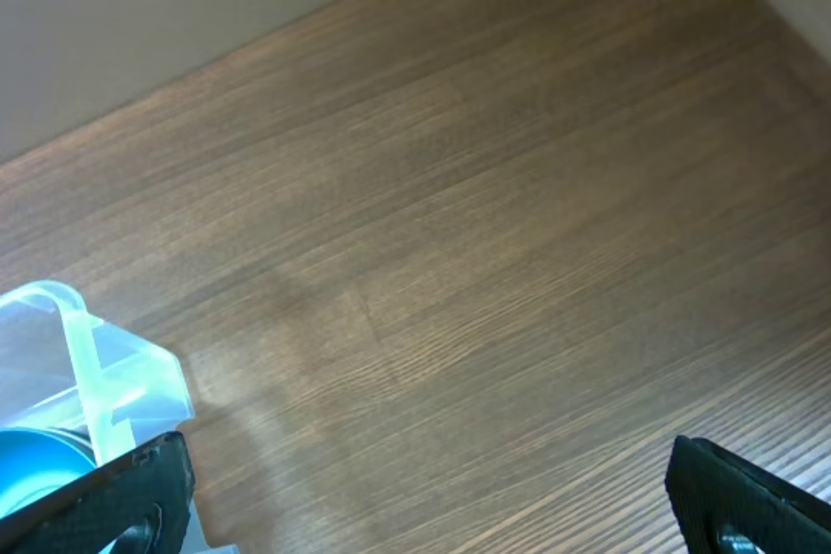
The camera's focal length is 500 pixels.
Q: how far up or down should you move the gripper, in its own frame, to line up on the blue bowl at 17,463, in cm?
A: Down 19.6 cm
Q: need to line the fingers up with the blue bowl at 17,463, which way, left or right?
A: Left
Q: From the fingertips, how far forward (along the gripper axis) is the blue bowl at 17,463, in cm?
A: 18.9 cm
